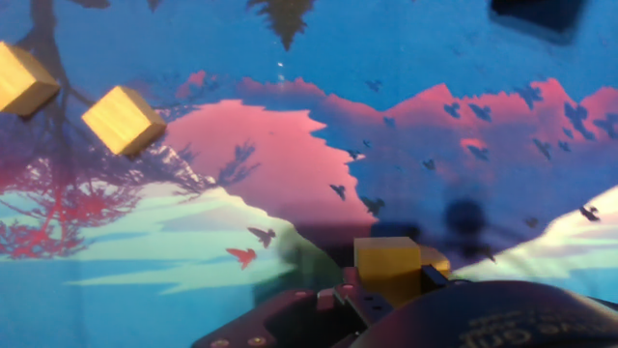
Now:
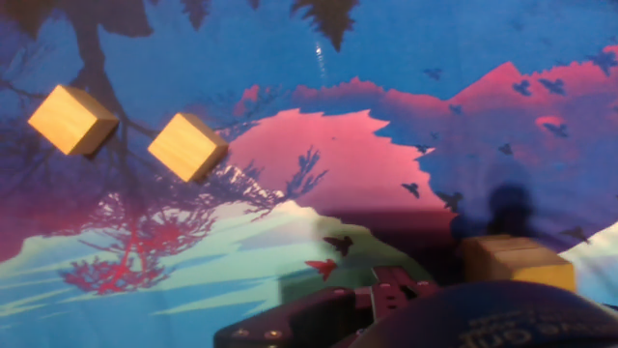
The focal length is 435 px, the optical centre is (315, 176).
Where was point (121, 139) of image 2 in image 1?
[60, 105]
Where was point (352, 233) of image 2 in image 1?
[277, 226]
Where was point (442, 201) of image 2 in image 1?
[365, 206]
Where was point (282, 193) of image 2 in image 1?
[213, 180]
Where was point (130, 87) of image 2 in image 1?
[76, 55]
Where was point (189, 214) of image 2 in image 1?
[117, 188]
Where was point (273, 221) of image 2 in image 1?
[200, 206]
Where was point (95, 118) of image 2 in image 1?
[33, 80]
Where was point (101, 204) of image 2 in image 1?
[29, 167]
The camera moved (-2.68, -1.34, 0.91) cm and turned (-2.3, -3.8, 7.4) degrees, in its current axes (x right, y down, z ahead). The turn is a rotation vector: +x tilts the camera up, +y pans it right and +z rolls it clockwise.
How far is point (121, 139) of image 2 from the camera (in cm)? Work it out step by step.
In image 1: (60, 105)
Lens distortion: small
Corrected for the turn = (60, 105) rotated by (2.3, 3.8, -7.4) degrees = (88, 121)
Shift in x = 88 - 121 = -33 px
Pixels from centre = 88 - 315 = -227 px
Depth = (focal length * move right - pixels from centre * move ahead) / shift = (435 * (-2.68) - (-227) * 0.91) / (-33) = (-1165.8 - (-206.57)) / (-33) = -959.23 / (-33) = 29.1 cm
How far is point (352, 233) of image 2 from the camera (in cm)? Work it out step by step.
In image 1: (277, 226)
Lens distortion: small
Corrected for the turn = (277, 226) rotated by (2.3, 3.8, -7.4) degrees = (312, 211)
Shift in x = 312 - 352 = -40 px
Pixels from centre = 312 - 315 = -3 px
Depth = (focal length * move right - pixels from centre * move ahead) / shift = (435 * (-2.68) - (-3) * 0.91) / (-40) = (-1165.8 - (-2.73)) / (-40) = -1163.07 / (-40) = 29.1 cm
